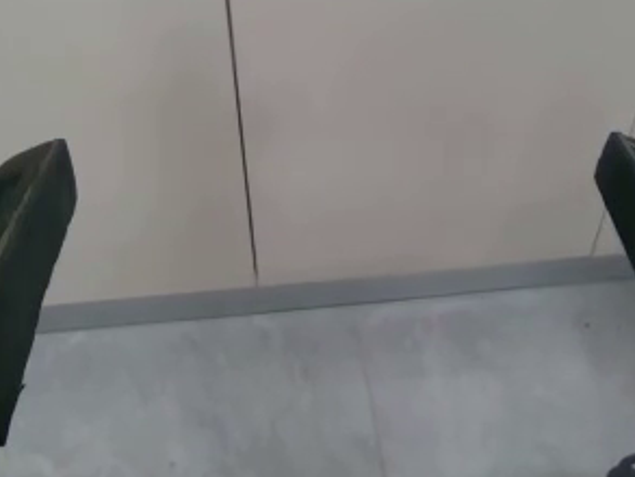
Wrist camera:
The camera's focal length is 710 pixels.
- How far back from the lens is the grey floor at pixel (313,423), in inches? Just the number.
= 34.4
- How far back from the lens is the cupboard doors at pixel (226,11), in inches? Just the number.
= 23.5
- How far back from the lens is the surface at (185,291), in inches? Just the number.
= 33.8
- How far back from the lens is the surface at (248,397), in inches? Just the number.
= 35.2
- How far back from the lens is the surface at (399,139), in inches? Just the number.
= 28.8
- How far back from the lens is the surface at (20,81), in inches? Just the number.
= 24.3
